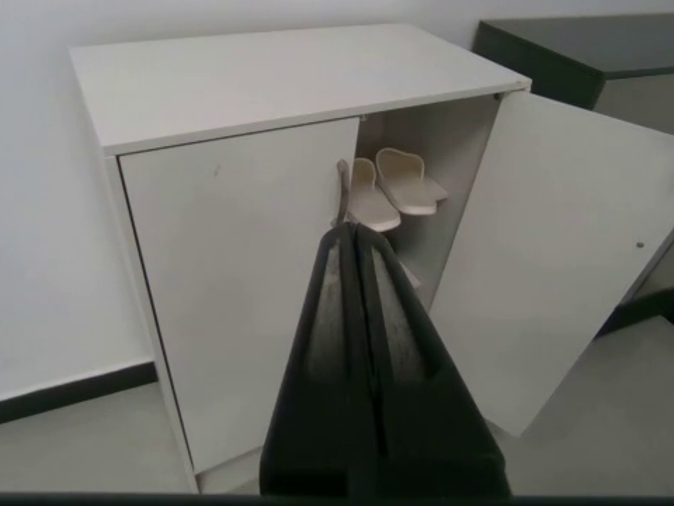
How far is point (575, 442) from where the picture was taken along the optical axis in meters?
0.884

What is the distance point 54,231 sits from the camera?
1.934 ft

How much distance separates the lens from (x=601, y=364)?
39.70 inches

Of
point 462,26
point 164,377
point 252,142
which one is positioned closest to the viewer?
point 252,142

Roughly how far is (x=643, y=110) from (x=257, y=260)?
1.729ft

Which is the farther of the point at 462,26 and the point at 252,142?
the point at 462,26

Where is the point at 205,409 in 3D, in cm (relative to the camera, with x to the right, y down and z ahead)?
(-15.6, 18.5, 53.2)

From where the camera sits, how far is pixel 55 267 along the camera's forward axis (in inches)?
24.49

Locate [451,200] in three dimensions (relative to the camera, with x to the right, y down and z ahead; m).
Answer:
(0.152, -0.071, 0.626)

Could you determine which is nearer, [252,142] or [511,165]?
[252,142]

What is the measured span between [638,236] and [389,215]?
25.8 cm

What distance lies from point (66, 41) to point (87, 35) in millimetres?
22

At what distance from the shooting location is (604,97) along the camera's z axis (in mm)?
554

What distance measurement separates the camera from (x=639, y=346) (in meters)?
1.062

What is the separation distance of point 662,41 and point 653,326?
71.4 centimetres

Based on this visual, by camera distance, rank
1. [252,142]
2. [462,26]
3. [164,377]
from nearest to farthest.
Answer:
[252,142] → [164,377] → [462,26]

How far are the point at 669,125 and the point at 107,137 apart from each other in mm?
698

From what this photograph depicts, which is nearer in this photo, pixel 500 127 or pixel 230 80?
pixel 230 80

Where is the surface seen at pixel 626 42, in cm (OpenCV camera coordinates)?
(39.5, -28.7, 64.5)

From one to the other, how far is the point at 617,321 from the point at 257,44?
0.990 metres

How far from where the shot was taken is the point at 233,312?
45.7 cm

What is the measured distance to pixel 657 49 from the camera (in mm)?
625

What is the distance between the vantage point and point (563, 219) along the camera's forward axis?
1.713 ft
